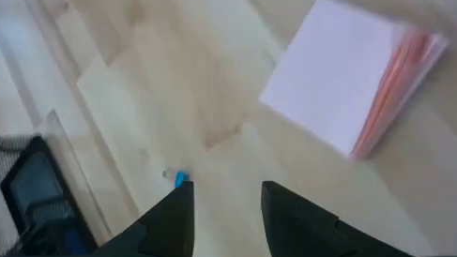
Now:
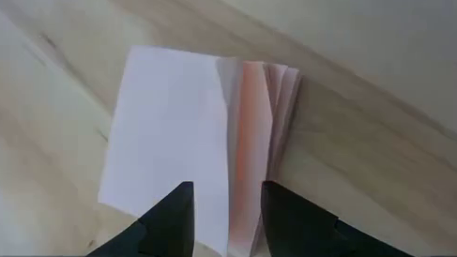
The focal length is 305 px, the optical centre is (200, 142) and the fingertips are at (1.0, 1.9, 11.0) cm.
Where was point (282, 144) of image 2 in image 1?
[412, 96]
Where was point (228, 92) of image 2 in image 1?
[392, 58]
